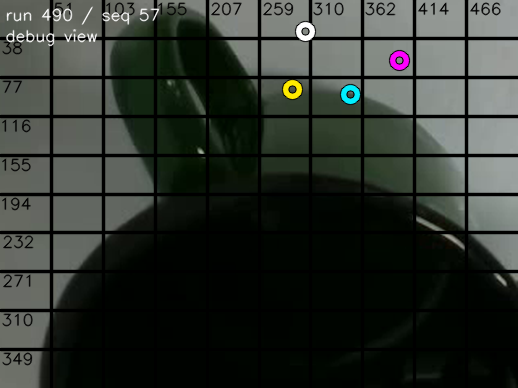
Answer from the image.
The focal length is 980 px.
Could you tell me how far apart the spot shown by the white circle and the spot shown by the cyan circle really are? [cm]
Around 2.0 cm.
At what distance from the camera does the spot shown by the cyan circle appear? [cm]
Around 24.6 cm.
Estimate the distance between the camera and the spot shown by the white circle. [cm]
Around 25.0 cm.
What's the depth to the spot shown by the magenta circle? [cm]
Around 24.9 cm.
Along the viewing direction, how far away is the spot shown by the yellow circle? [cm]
Around 25.2 cm.
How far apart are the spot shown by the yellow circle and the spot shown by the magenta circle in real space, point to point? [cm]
Around 2.8 cm.
